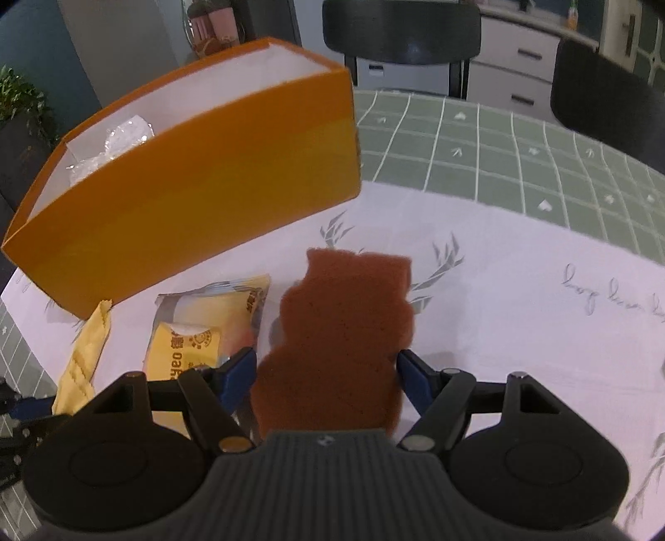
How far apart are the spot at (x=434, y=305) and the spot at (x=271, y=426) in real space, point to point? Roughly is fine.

It's about 13 cm.

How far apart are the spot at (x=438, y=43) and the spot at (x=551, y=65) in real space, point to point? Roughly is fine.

It's about 115 cm.

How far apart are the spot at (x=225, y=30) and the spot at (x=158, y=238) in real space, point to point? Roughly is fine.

It's about 281 cm.

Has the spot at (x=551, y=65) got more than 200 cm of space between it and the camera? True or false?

false

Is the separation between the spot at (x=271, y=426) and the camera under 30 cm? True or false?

true

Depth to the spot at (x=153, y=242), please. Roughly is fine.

The spot at (x=153, y=242) sits about 21 cm away.

